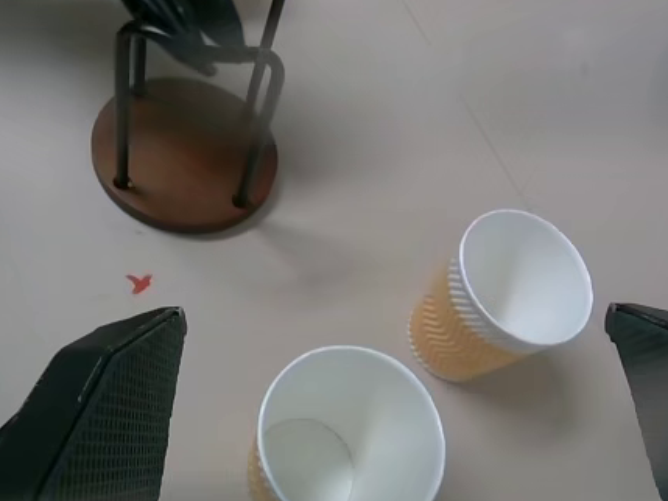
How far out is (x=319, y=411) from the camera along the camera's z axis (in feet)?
1.00

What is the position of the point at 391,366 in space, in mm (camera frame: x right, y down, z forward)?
(25, 50, 265)

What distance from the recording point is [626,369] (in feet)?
0.32

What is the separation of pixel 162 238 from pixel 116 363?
266mm

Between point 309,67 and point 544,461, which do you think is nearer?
point 544,461

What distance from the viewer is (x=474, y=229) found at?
0.31 m

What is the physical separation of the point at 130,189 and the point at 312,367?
14.8cm

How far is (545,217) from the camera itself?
0.44 m

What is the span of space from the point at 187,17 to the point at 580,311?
0.24 meters

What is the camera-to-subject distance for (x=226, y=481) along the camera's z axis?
28.1 centimetres

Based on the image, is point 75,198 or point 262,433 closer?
point 262,433

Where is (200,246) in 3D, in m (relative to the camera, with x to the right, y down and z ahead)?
(-0.073, -0.002, 0.336)

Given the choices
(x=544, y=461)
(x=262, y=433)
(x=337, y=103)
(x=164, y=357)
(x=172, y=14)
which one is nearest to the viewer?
(x=164, y=357)

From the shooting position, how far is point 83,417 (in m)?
0.07

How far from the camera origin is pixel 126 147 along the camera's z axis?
32.4 cm

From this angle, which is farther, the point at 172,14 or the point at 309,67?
the point at 309,67

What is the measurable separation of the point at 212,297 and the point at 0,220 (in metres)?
0.11

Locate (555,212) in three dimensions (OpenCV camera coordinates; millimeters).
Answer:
(158, -27, 441)

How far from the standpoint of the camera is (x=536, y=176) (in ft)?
1.50

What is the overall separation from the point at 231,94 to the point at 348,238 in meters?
0.12

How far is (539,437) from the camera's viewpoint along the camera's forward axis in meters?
0.35

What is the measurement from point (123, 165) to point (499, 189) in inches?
9.89

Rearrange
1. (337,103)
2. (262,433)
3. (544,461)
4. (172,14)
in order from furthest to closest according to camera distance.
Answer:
(337,103)
(544,461)
(172,14)
(262,433)
